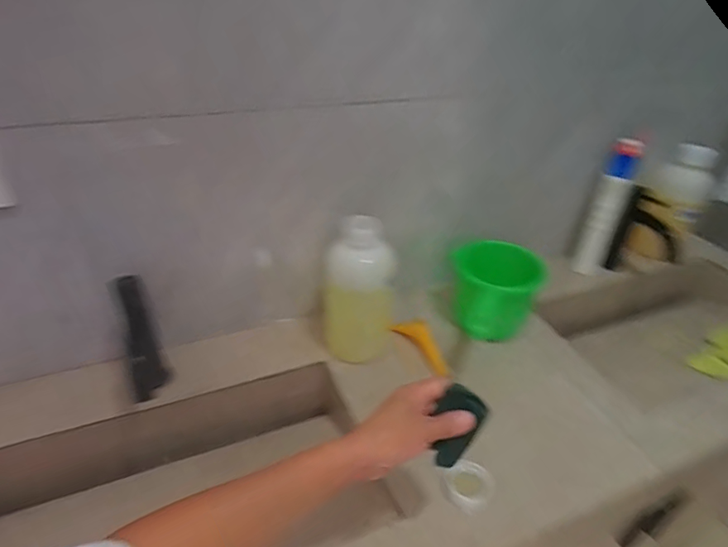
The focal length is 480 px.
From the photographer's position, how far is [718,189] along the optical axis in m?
1.140

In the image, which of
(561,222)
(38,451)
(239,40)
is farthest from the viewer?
(561,222)

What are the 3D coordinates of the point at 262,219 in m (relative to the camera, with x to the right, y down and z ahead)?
(-0.151, -0.080, 0.718)

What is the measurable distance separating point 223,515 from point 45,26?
0.385 meters

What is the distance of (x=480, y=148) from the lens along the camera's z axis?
0.775 metres

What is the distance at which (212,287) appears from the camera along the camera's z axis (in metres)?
0.735

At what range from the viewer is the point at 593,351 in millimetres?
851

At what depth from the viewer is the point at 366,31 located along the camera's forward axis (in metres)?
0.614

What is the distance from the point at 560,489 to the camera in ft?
1.791

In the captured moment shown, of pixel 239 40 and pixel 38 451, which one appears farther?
pixel 38 451

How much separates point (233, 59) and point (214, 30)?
2.35 inches

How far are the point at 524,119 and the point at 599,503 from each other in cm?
56.0

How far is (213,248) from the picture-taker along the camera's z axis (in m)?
0.720

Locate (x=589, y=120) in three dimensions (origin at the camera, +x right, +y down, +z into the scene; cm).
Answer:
(37.7, -25.5, 79.6)

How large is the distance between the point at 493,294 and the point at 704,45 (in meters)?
0.618

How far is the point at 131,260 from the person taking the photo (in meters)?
0.673

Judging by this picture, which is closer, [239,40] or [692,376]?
[239,40]

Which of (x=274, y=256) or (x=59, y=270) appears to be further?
(x=274, y=256)

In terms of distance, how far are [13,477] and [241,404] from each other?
287 millimetres

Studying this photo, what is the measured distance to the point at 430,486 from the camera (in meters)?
0.544

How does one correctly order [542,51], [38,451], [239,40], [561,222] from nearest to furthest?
[239,40] < [38,451] < [542,51] < [561,222]

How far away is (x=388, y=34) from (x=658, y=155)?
2.061 ft

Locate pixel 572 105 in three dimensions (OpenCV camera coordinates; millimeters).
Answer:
(336, -270, 770)
